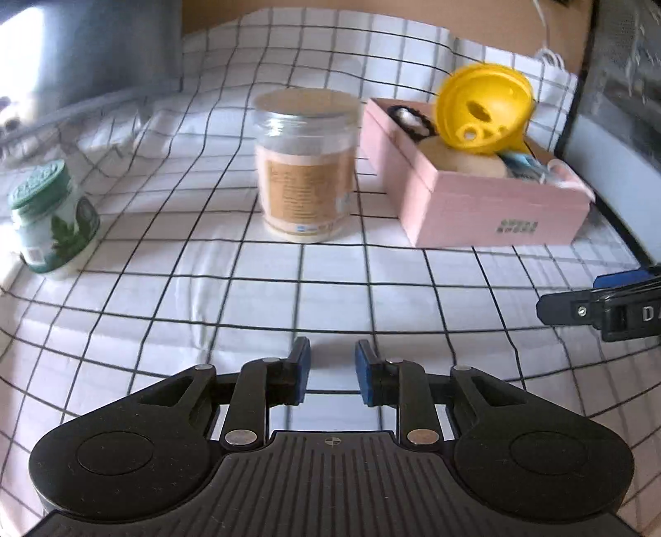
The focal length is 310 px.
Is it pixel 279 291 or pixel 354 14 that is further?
pixel 354 14

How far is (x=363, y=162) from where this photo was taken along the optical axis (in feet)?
1.097

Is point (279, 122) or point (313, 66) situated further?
point (313, 66)

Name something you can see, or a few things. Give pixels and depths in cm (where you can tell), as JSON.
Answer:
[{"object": "beige plush", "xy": [471, 161], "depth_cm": 23.2}, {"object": "pink box", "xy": [488, 207], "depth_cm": 21.2}, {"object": "green-lidded jar", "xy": [50, 219]}, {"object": "tan label", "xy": [306, 170], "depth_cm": 18.7}, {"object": "checked cloth", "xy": [289, 298], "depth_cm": 19.6}]

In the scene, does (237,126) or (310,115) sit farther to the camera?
(237,126)

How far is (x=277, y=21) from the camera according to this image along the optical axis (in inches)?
12.66

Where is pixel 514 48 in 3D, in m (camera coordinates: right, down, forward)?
(0.276, -0.345, 0.314)

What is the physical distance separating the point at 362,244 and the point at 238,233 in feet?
0.324

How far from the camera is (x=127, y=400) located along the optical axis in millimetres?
64

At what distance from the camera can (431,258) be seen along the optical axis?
0.756 feet

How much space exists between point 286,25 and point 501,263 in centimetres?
41.1

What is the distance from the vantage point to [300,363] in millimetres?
108

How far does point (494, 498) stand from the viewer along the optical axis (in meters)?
0.038

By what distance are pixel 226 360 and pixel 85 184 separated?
0.304 meters

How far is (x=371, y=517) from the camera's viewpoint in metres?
0.038

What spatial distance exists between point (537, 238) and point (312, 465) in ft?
0.940

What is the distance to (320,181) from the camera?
0.643ft

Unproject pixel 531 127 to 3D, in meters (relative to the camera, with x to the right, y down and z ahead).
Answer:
(0.312, -0.232, 0.371)
